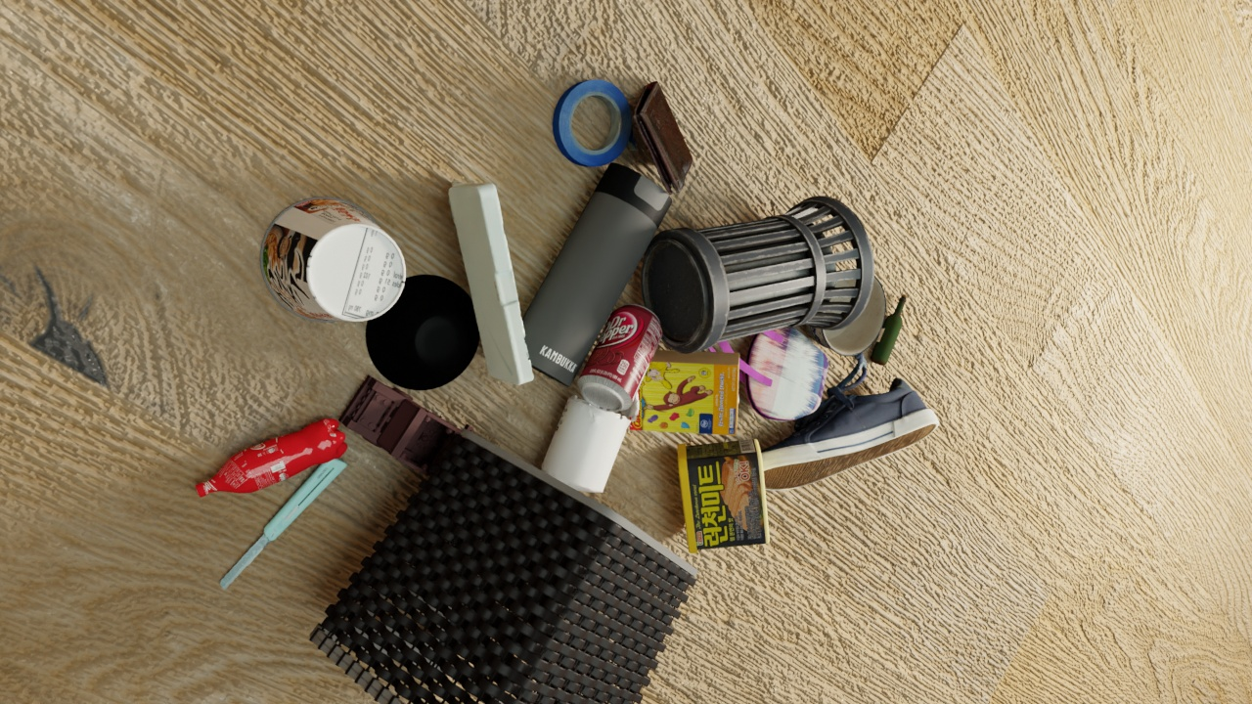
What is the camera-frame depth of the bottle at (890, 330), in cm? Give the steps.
Edge pixels: (905, 295), (876, 363)
Real span parallel to the image plane ≈ 10.6 cm
Span in pixels = sqrt((905 - 876)^2 + (363 - 295)^2) = 74 px
Focal length ≈ 900 px
Distance = focal length * real span / span in pixels = 900 * 10.6 / 74 = 128.9 cm
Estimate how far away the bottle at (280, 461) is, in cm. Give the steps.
Edge pixels: (196, 491), (344, 432)
Real span parallel to the image plane ≈ 15.5 cm
Span in pixels = sqrt((344 - 196)^2 + (491 - 432)^2) = 159 px
Distance = focal length * real span / span in pixels = 900 * 15.5 / 159 = 87.7 cm
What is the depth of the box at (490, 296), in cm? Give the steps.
Edge pixels: (469, 184), (514, 385)
Real span parallel to the image plane ≈ 20.6 cm
Span in pixels = sqrt((514 - 469)^2 + (385 - 184)^2) = 206 px
Distance = focal length * real span / span in pixels = 900 * 20.6 / 206 = 90.0 cm
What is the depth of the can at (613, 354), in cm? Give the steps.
Edge pixels: (638, 305), (603, 410)
Real span parallel to the image plane ≈ 12.1 cm
Span in pixels = sqrt((638 - 603)^2 + (410 - 305)^2) = 111 px
Distance = focal length * real span / span in pixels = 900 * 12.1 / 111 = 98.1 cm
